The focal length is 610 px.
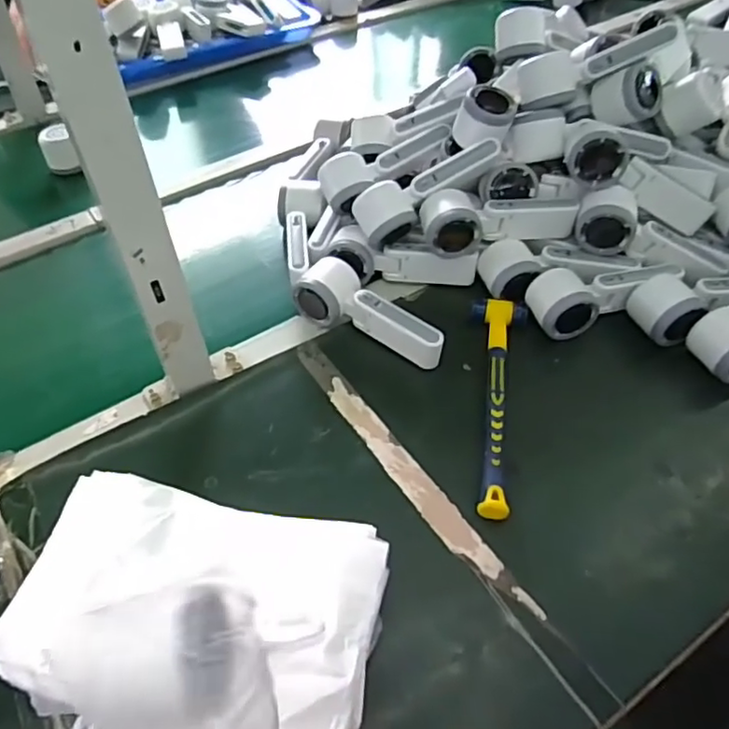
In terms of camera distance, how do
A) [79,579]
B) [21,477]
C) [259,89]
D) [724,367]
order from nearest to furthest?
[79,579]
[21,477]
[724,367]
[259,89]

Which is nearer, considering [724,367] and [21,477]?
[21,477]

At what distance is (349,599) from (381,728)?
0.084 metres

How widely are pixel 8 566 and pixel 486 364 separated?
1.500 feet

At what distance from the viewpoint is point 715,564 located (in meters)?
0.485

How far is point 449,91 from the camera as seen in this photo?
71.6cm

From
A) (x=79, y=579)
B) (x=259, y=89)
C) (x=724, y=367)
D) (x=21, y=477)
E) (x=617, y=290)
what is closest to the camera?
(x=79, y=579)

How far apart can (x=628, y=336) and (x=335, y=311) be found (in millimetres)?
310

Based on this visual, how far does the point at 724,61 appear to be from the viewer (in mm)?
802

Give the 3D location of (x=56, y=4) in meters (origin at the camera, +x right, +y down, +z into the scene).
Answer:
(-0.173, -0.202, 0.325)

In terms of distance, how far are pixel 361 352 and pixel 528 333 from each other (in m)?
0.173

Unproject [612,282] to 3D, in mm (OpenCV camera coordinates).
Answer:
(253, -85, 635)

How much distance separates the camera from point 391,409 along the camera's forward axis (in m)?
0.611

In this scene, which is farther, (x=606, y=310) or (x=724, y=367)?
(x=606, y=310)

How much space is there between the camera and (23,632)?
39.6 centimetres

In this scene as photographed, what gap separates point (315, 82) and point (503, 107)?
0.605m

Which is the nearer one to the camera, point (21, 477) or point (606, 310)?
point (21, 477)

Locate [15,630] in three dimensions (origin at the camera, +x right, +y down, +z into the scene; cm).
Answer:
(-22.8, 17.3, 39.4)

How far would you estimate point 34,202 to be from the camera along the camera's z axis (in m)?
1.037

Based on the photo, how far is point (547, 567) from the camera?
51.6cm

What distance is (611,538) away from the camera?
1.664 feet

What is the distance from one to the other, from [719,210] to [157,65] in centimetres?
89.7

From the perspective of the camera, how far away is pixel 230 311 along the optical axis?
0.694 meters
